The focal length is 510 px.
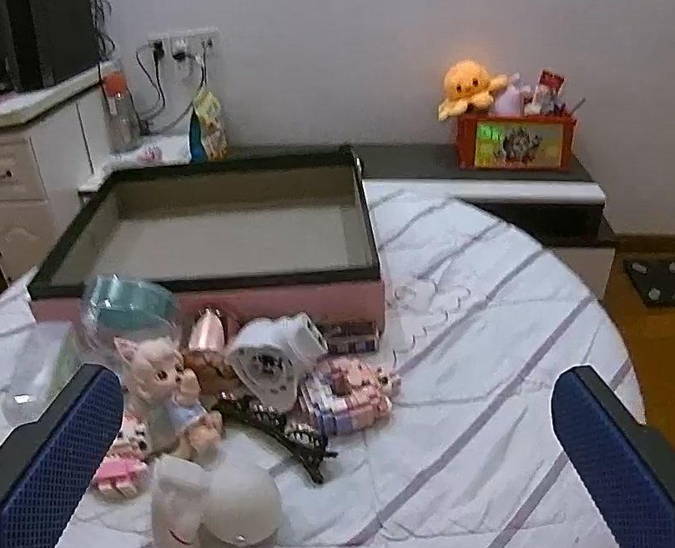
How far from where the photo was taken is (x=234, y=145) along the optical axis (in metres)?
1.631

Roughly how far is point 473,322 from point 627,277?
147.1 centimetres

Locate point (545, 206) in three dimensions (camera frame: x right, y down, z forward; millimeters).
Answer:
(533, -165, 1238)

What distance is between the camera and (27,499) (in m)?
0.067

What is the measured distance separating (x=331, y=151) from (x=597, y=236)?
1.009 meters

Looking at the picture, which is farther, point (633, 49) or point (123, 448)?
point (633, 49)

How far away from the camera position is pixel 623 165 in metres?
1.520

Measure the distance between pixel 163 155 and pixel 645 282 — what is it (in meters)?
1.601

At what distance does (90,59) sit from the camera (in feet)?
4.547

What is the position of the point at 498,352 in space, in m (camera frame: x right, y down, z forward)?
(0.115, 0.058, 0.355)

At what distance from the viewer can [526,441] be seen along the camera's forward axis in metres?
0.285

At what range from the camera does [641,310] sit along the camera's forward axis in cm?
141.4

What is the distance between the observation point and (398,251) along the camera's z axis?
473mm

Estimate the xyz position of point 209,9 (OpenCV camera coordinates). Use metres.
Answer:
(-0.396, -0.801, 1.390)

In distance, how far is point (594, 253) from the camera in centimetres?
127.8

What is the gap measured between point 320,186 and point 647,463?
510mm

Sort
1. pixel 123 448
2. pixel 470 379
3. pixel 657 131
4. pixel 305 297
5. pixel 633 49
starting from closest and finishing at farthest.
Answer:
pixel 123 448 → pixel 470 379 → pixel 305 297 → pixel 633 49 → pixel 657 131

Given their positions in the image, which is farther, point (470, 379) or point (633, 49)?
point (633, 49)

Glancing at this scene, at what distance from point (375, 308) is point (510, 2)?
4.304 ft

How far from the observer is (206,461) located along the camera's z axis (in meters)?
0.290

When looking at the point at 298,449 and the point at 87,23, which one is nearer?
the point at 298,449

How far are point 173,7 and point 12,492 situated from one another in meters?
1.648

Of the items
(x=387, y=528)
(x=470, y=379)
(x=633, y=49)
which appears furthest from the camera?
(x=633, y=49)
